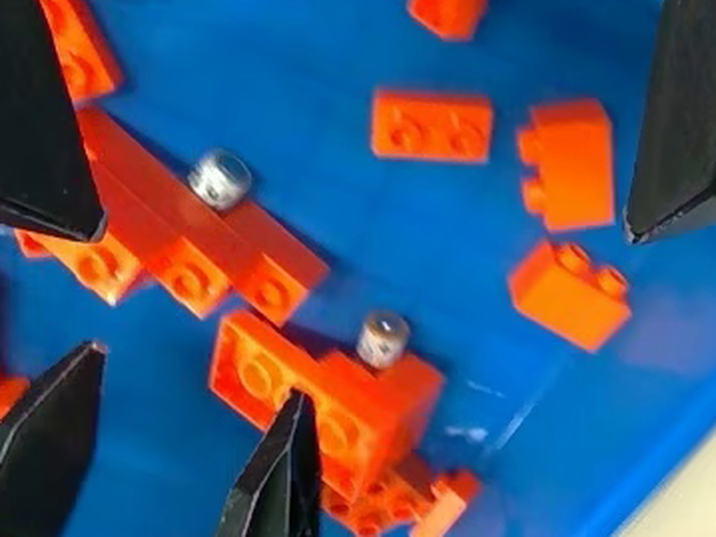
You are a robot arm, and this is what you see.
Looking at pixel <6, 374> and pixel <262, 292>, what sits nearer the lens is pixel <262, 292>.
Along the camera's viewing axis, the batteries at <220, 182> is 20.4 centimeters out.
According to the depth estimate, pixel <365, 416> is 22.0 centimeters from the camera.
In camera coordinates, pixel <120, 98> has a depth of 20.6 centimeters.
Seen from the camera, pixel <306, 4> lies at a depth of 19.0 centimeters.
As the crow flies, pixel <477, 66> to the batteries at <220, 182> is 7.1 centimeters.
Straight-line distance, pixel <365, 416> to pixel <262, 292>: 4.5 centimeters.
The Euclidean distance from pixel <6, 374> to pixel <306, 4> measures 15.5 centimeters.
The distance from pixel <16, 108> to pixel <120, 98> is 12.6 centimeters.
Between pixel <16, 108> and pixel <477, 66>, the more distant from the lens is pixel <477, 66>.
